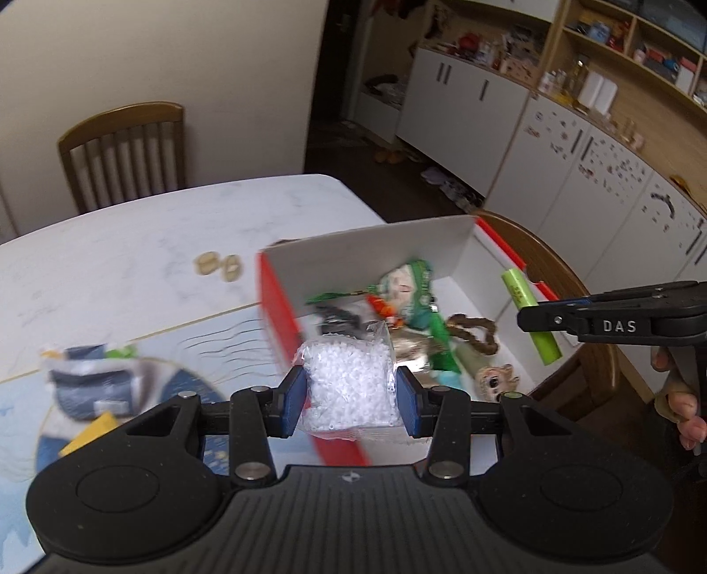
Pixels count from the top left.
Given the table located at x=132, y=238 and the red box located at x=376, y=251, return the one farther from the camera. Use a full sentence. Between the table located at x=132, y=238 and the red box located at x=376, y=251, the object deeper in the scene is the table.
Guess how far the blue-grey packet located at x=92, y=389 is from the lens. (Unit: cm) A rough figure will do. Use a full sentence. The camera depth at the blue-grey packet located at x=92, y=389 is 23 cm.
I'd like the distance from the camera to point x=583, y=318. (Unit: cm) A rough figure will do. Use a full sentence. In this image, the depth of point x=583, y=318 is roughly 15 cm.
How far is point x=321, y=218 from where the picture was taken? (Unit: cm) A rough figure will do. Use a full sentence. By my estimate, point x=321, y=218 is 52 cm from the camera.
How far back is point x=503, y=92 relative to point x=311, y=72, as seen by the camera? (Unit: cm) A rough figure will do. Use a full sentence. The distance from the camera to point x=503, y=92 minus the distance to point x=311, y=72 comes out to 49 cm.
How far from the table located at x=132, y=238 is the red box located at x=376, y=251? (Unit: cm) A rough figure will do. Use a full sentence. Going straight from the red box located at x=376, y=251 to the table located at x=132, y=238 covers 36 cm.
